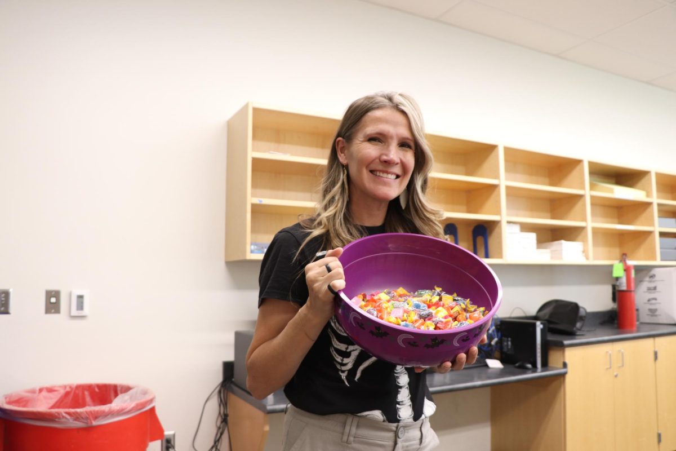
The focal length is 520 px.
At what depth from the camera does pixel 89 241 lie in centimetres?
231

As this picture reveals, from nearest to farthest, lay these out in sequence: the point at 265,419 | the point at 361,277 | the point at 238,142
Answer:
the point at 361,277, the point at 265,419, the point at 238,142

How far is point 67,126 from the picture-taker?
2314mm

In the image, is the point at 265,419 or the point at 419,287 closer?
the point at 419,287

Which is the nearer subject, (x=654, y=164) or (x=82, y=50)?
(x=82, y=50)

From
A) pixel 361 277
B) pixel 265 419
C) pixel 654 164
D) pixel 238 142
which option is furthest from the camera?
pixel 654 164

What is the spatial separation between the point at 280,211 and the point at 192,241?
0.46m

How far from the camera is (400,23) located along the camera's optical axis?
3.24 meters

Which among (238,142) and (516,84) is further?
(516,84)

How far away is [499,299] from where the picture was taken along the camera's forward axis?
1.01 metres

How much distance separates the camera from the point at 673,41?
367 cm

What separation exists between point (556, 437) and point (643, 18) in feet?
8.68

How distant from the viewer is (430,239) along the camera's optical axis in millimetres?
1127

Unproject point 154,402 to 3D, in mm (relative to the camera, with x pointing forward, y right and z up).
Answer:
(2033, -718, -690)

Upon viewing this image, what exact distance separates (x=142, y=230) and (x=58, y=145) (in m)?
0.51

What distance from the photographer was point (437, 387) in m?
2.44

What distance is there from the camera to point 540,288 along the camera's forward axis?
3.65m

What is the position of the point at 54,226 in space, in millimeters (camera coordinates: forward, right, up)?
(2256, -1229, -6)

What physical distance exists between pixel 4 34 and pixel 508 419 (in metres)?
3.34

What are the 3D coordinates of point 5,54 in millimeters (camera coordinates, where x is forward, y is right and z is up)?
(2215, -1415, 727)

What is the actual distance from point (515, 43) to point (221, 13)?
7.00ft

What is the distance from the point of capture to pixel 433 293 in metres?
1.14

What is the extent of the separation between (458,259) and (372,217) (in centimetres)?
21
